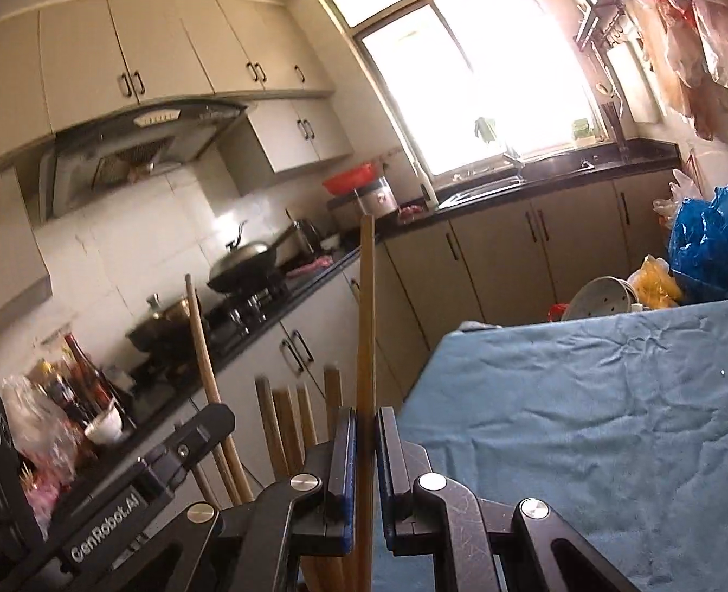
Find the blue cloth and give the pixel. -> <610, 417>
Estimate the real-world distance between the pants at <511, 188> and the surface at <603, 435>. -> I can't spot any pants.
Depth estimate for the surface at <79, 242>, please. -> I'd say 0.930 m.
Compute the depth of the surface at <265, 134> in camera coordinates. -> Maybe 1.425 m.
